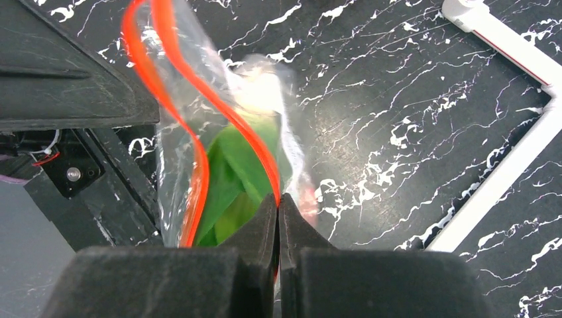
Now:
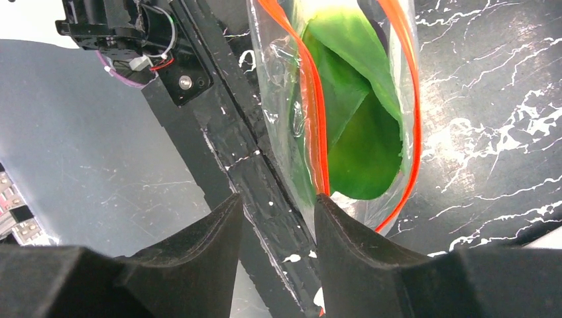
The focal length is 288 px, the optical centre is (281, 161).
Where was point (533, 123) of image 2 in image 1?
[379, 176]
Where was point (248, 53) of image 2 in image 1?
[137, 141]
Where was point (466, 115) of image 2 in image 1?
[330, 176]
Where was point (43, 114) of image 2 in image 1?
out of view
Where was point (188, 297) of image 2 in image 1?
on the gripper
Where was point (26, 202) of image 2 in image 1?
out of view
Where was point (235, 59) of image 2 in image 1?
[125, 147]
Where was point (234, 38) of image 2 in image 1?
[122, 129]
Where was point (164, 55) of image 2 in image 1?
[47, 151]
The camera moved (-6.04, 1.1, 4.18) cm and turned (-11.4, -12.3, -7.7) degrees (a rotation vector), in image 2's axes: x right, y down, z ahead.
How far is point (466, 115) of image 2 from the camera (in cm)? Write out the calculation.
In image 1: (330, 176)
Lens distortion: small
Corrected for the turn = (330, 176) rotated by (11.4, 12.3, 7.7) degrees = (399, 129)
Shift in x = 399 - 466 = -67 px
Pixels from centre = 399 - 281 = 118 px
Depth = (focal length * move right - pixels from centre * move ahead) / shift = (288 * (-6.04) - 118 * 4.18) / (-67) = (-1739.52 - 493.24) / (-67) = -2232.76 / (-67) = 33.3 cm
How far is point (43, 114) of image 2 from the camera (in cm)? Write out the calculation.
In image 1: out of view, so can't triangulate
Depth: about 50.8 cm
